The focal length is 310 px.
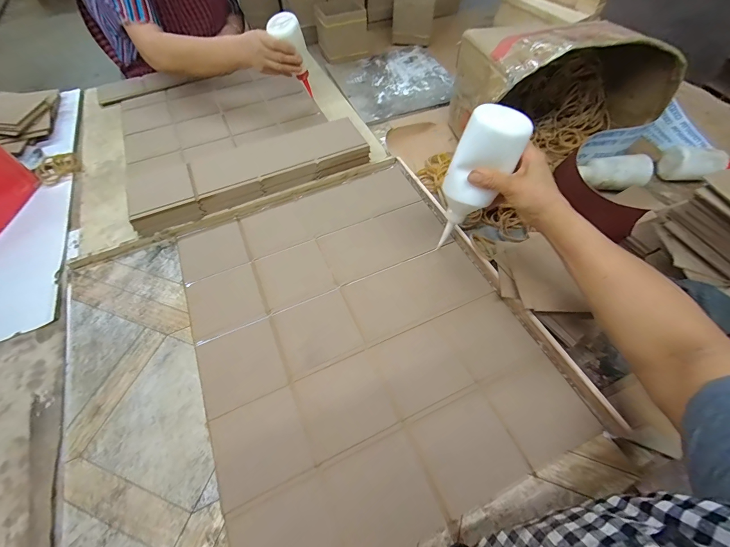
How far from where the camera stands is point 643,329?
31.7cm

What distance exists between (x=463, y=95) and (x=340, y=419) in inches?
24.27

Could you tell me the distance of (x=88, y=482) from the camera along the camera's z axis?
0.356 metres

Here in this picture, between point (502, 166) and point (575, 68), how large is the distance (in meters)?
0.461

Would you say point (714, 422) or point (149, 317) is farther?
point (149, 317)

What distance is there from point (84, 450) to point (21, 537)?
0.091m

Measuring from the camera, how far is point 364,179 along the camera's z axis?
0.608 m

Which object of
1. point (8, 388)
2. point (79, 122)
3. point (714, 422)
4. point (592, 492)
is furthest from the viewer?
point (79, 122)

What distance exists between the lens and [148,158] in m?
0.643

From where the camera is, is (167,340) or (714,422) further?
(167,340)

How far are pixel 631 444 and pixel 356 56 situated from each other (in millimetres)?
1039

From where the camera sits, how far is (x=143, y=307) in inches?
18.64

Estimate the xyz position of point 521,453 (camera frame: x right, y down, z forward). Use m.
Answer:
(0.181, 0.209, 0.358)

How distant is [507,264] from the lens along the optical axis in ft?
1.510

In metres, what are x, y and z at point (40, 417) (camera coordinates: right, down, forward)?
(-0.422, 0.188, 0.400)

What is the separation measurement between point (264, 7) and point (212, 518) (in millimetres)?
1249

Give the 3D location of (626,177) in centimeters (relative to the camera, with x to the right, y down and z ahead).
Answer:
(45.3, -16.7, 53.3)

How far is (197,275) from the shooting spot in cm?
49.9

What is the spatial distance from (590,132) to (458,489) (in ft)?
2.309

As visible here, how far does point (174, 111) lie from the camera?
74.2 cm

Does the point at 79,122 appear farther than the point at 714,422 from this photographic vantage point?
Yes

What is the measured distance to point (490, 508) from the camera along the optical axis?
1.093ft

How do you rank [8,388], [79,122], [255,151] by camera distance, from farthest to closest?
[79,122]
[255,151]
[8,388]
